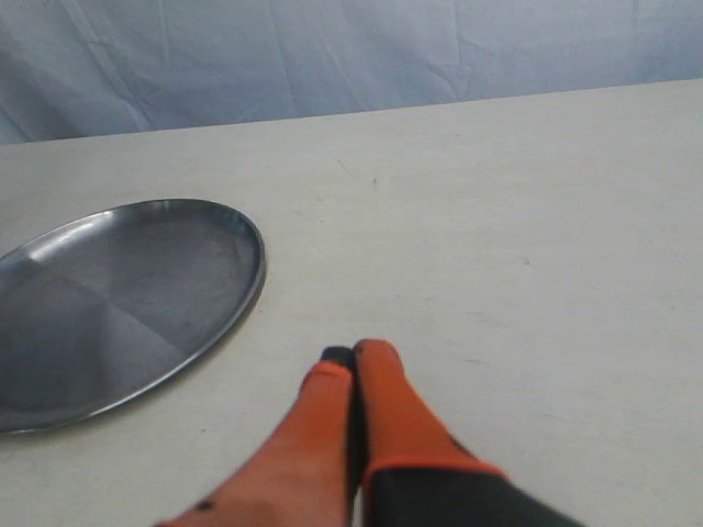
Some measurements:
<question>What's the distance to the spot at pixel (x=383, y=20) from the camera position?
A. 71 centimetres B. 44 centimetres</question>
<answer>A</answer>
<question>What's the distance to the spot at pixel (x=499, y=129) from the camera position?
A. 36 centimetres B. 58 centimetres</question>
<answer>B</answer>
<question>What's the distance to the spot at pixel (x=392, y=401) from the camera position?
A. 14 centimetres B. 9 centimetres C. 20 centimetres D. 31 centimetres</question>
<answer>B</answer>
